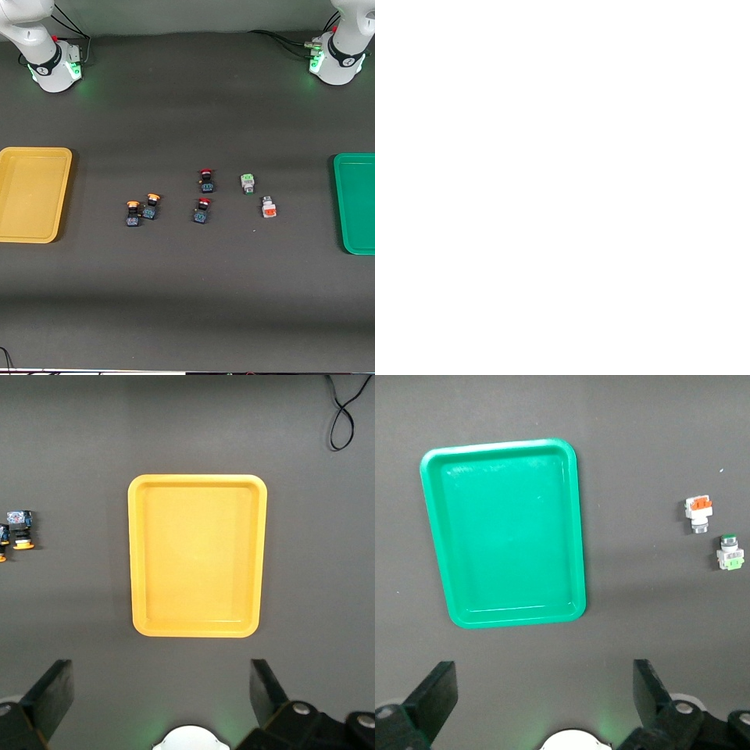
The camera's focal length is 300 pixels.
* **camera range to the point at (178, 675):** 27.5 inches
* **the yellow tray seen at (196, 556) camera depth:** 24.8 inches
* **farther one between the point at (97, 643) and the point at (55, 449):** the point at (97, 643)
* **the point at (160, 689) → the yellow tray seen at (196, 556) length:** 13.1 inches
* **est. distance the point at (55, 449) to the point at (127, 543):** 9.2 inches
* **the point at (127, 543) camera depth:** 24.7 inches
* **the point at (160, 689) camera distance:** 27.9 inches
